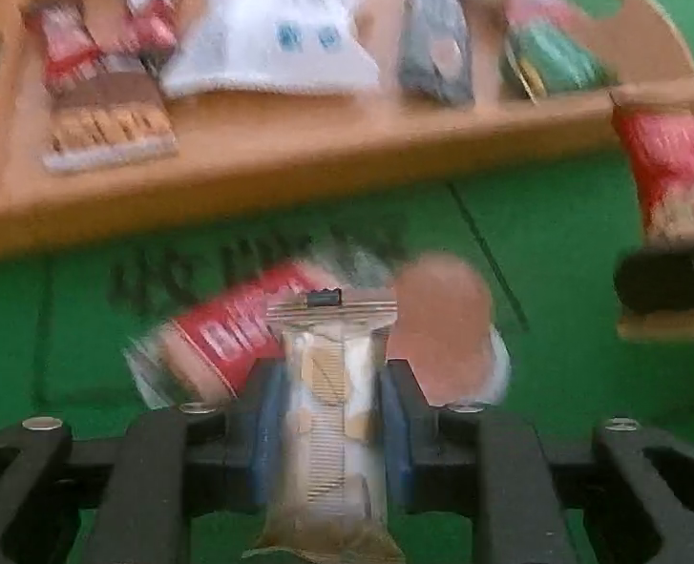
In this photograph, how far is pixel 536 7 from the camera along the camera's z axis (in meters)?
0.344

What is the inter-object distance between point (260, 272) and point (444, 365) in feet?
0.278

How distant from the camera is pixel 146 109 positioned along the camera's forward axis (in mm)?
290

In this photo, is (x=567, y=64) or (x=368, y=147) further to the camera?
(x=567, y=64)

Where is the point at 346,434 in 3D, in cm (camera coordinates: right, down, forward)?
(0.0, 2.9, 13.4)

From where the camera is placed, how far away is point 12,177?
0.273 m

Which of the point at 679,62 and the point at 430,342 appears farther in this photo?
the point at 679,62

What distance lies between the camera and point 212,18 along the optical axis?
1.030 feet

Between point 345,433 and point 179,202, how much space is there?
145 mm

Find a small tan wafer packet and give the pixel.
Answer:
(332, 443)

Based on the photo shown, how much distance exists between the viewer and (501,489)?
8.2 centimetres

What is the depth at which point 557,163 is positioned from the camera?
298mm

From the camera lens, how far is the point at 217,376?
20.6 cm

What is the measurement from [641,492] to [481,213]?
0.204m

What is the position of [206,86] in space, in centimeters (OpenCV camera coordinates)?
(-6.5, -8.9, 31.5)

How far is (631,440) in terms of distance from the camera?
91 millimetres

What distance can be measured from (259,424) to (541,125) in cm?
20.9

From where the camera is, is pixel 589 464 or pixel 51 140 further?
pixel 51 140
